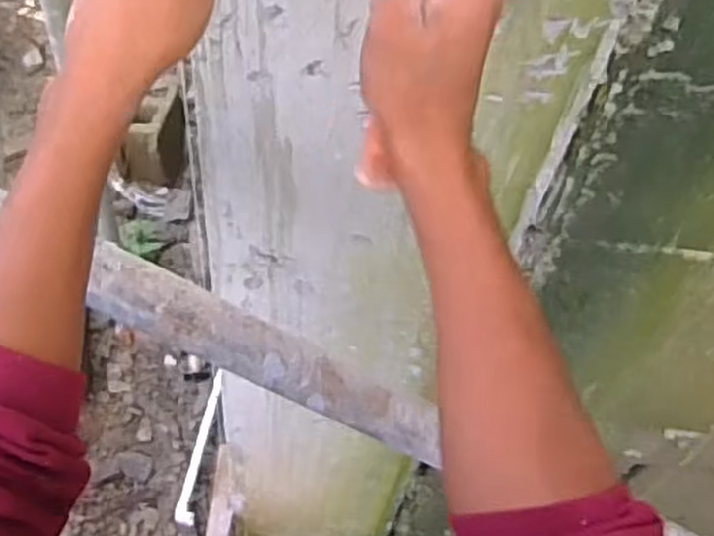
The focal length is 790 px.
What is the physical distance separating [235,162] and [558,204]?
292 mm

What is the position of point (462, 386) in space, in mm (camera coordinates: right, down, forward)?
(52, 62, 410)

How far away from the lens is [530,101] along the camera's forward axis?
25.36 inches

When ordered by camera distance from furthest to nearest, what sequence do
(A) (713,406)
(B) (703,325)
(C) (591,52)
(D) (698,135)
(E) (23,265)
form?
(A) (713,406) → (B) (703,325) → (D) (698,135) → (C) (591,52) → (E) (23,265)

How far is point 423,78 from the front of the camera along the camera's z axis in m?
0.40

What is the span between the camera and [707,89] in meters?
0.63

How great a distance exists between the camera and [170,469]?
1772 mm

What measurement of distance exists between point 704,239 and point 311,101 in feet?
1.28

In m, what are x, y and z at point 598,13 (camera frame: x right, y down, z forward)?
(0.160, -0.171, 0.577)

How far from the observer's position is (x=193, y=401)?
6.124ft

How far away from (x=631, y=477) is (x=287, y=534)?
0.67 m

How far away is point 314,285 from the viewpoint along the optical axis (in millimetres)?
858

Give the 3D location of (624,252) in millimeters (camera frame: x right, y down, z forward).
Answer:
(248, -12, 784)

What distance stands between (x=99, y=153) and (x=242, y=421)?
0.83 meters

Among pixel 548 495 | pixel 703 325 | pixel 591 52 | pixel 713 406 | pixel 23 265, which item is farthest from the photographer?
pixel 713 406

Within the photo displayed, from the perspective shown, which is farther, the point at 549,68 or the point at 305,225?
the point at 305,225

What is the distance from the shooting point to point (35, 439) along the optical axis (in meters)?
0.33

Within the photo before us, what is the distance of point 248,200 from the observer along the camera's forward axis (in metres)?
0.75

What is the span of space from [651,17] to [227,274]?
18.19 inches

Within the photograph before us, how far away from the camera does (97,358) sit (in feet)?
6.21

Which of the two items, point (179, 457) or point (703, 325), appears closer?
point (703, 325)

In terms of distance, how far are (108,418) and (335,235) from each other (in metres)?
1.26

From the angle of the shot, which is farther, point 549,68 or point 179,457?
point 179,457
